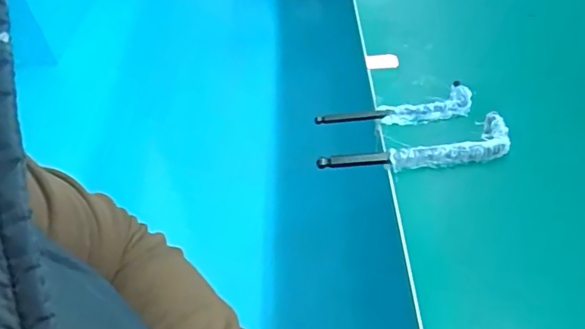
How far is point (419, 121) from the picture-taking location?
0.50m

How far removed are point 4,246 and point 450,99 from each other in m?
0.45

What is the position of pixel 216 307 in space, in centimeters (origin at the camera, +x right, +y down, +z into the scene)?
(-4.4, 8.7, 33.2)

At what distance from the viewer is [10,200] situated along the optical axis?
4.84 inches

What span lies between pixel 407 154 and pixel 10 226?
0.37 metres

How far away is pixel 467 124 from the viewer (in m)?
0.49

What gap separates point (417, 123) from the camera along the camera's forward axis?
49.9 cm

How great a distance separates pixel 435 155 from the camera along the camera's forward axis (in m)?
0.46

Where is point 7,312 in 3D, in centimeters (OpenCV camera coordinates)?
(-6.0, 3.2, 12.4)

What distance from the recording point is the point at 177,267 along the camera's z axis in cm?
34.5

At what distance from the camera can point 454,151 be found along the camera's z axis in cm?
45.3

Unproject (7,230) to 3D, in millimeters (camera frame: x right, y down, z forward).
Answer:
(-60, 14, 122)

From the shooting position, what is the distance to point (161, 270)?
33.5 cm

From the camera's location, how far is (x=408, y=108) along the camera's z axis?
0.50 metres
